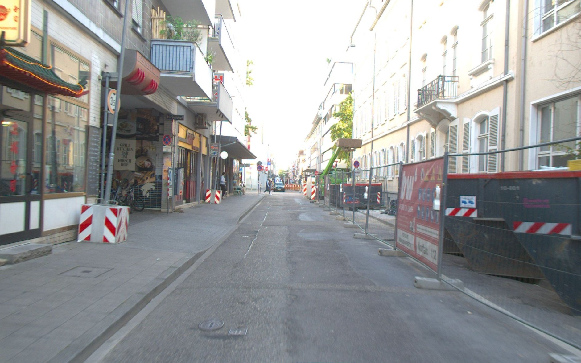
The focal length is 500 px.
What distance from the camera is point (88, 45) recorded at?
11.1m

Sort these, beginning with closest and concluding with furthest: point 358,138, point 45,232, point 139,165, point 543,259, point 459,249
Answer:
point 543,259
point 45,232
point 459,249
point 139,165
point 358,138

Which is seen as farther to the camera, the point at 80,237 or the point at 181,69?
the point at 181,69

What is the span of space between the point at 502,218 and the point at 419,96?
60.7 ft

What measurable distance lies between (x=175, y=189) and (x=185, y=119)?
2703mm

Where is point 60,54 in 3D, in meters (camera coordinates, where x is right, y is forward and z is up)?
(-4.81, 10.44, 2.53)

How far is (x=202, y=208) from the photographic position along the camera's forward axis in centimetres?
2292

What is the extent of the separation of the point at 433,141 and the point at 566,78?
412 inches

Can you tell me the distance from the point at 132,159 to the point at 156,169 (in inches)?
40.5

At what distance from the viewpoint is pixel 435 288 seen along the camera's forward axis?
7318 millimetres

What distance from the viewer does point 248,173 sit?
7848 cm

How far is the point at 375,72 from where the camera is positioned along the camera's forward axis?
40212 millimetres

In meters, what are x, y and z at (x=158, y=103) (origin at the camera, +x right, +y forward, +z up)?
(-4.62, 17.52, 2.60)

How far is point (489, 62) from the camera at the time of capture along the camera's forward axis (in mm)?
17416

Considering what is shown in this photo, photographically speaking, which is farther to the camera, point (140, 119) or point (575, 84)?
point (140, 119)

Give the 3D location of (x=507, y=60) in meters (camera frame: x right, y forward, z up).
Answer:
(7.07, 16.16, 3.77)

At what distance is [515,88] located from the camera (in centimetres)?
1572

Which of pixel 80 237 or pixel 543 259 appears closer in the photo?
pixel 543 259

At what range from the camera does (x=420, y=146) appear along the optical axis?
1065 inches

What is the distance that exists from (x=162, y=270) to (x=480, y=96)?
14.6 meters

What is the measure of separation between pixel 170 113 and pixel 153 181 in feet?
9.04

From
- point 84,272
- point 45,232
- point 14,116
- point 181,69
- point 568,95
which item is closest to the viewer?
point 84,272

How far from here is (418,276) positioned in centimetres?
769
